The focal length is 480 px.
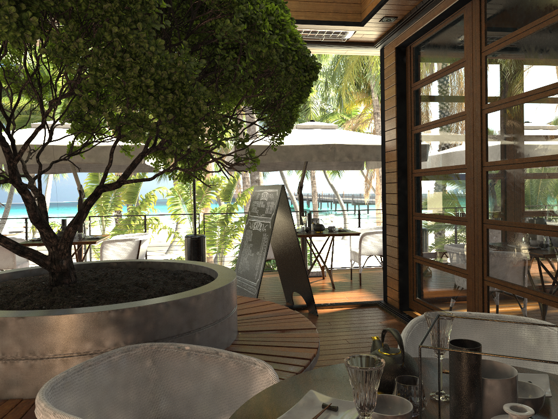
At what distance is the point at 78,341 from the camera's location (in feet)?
6.35

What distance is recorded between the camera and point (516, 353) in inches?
77.7

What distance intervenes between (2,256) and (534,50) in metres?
6.06

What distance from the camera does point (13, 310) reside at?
2.18m

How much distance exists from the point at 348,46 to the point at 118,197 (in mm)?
9125

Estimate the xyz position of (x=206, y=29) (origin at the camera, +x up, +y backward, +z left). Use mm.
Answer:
(928, -2625, 392)

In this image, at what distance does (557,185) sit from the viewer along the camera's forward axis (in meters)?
3.05

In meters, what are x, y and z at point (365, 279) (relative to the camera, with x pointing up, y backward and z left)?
(-1.17, -7.18, -1.29)

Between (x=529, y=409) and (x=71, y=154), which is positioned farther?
(x=71, y=154)

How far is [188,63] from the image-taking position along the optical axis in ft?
5.50

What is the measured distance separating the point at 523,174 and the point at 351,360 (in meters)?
2.88

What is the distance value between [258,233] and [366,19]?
2404 millimetres

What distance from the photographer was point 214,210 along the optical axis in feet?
47.3

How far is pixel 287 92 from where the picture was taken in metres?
2.32

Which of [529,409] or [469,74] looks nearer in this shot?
[529,409]

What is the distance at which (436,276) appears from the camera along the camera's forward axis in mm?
4669

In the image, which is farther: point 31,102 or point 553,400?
point 31,102

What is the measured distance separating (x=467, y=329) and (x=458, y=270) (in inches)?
90.5

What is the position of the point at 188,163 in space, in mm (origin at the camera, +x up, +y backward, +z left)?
(254, -3328, 621)

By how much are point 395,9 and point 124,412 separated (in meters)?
4.07

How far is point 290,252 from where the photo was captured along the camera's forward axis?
5.25m

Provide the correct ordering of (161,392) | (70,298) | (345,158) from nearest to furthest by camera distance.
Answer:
(161,392), (70,298), (345,158)

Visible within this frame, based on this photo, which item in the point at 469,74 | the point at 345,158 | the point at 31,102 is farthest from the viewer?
the point at 345,158
